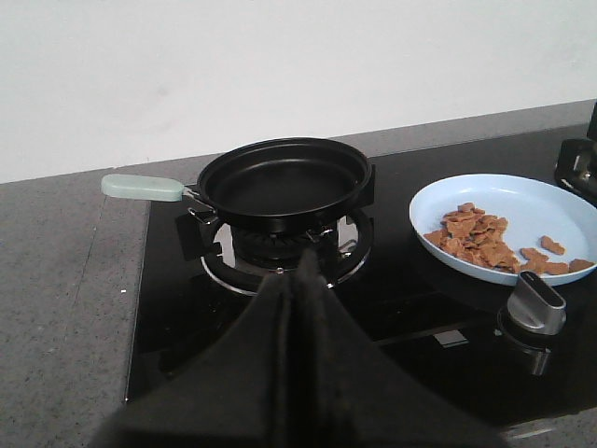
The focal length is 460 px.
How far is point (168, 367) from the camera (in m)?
0.355
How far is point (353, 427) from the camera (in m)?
0.057
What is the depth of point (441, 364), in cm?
34.0
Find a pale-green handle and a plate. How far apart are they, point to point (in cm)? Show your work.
Pale-green handle: at (117, 186), depth ≈ 36.3 cm
Plate: at (537, 209), depth ≈ 49.3 cm
Gap in the image plane ≈ 39.9 cm
Depth gap = 49.3 - 36.3 = 13.0 cm
Distance = √(gap in the image plane² + depth gap²) = √(39.9² + 13.0²) = 42.0 cm
